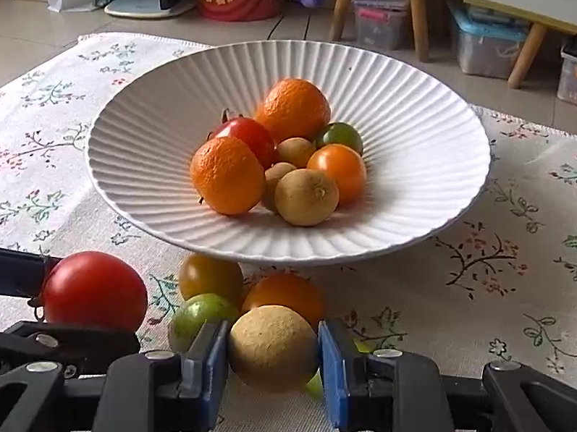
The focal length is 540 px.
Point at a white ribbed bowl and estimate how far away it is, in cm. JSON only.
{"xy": [427, 150], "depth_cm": 27.7}
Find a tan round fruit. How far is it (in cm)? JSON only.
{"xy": [270, 339], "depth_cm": 12.4}
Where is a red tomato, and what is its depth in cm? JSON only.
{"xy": [89, 287], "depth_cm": 17.9}
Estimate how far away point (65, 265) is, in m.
0.183
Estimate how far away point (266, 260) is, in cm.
19.2
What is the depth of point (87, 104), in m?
0.372
